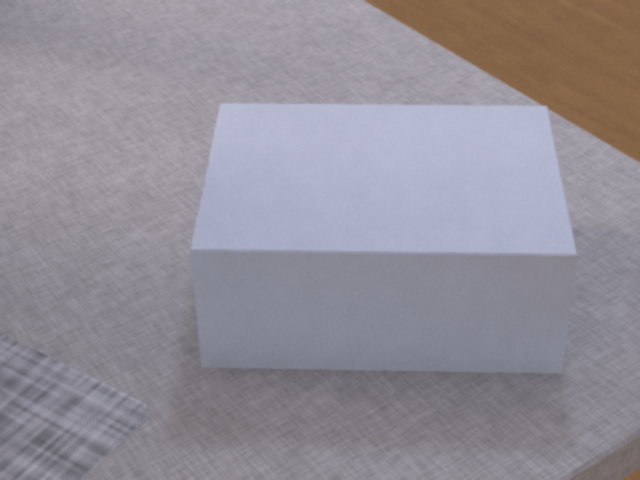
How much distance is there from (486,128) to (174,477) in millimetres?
250

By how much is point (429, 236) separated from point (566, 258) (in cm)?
6.5

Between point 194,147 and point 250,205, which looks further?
point 194,147

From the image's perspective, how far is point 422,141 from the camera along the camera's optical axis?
662mm

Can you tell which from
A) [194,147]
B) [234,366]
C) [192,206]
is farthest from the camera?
[194,147]

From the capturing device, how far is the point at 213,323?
0.617m

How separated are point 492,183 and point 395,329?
89 millimetres

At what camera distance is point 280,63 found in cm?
88.9

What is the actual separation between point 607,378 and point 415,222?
0.415 ft

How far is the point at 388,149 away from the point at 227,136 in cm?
8.7

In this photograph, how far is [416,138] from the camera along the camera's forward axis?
66.5cm

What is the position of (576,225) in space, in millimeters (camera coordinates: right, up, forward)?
(150, 8, 728)

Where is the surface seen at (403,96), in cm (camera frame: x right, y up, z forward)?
(5.7, 9.8, 85.0)

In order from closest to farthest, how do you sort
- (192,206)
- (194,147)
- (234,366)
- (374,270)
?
1. (374,270)
2. (234,366)
3. (192,206)
4. (194,147)

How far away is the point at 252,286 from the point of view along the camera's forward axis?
0.601 meters

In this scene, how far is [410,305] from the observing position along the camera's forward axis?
0.604m

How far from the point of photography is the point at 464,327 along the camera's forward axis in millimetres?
611

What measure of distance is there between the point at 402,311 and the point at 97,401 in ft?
0.514

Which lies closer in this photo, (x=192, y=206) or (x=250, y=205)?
(x=250, y=205)

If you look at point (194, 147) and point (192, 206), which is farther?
point (194, 147)

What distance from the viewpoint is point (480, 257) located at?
23.04 inches

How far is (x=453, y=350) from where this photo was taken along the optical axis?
621 millimetres

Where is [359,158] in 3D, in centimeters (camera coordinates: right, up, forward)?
(2.1, 4.2, 65.0)
